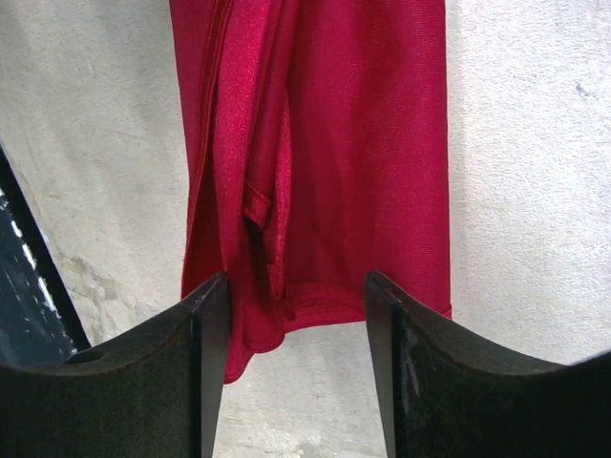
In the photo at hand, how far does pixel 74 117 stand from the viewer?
0.18 meters

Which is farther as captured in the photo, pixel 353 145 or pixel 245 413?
pixel 245 413

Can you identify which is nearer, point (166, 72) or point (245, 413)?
point (166, 72)

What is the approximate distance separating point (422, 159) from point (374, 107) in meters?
0.02

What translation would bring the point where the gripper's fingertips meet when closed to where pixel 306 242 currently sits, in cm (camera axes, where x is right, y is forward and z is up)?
(0.3, 1.1, 1.2)

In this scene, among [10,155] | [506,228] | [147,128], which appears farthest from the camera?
[10,155]

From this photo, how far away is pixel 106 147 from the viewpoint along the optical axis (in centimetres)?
18.0

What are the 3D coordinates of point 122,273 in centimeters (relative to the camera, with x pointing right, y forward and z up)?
(-8.8, 19.9, -2.1)

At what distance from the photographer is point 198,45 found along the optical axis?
136mm

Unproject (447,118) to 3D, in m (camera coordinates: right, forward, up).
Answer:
(0.050, 0.146, 0.039)

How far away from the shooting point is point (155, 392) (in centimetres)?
6.7

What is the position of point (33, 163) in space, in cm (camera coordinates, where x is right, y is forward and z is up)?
(-12.7, 19.1, 3.0)

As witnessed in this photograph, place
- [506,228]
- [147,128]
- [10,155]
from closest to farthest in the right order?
[506,228], [147,128], [10,155]

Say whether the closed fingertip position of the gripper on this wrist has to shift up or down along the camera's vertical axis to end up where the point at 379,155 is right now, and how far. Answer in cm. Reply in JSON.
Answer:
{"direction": "up", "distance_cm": 4.3}

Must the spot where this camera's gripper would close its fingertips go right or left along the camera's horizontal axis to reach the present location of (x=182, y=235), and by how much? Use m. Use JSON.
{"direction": "left", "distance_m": 0.052}

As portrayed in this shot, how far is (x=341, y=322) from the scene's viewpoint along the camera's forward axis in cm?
17.0

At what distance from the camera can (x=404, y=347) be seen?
0.09 meters

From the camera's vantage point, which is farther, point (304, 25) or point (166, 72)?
point (166, 72)

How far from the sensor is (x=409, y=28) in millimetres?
134

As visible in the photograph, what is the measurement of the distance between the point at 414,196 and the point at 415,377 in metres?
0.08

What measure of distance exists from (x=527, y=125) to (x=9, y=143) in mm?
220

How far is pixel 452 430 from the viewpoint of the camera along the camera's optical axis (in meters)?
0.06

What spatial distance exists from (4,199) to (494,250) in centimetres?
22.3

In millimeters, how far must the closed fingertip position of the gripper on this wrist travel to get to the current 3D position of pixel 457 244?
62

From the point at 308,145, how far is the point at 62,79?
4.44 inches

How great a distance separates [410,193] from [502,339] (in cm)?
7.3

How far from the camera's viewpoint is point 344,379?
7.36 inches
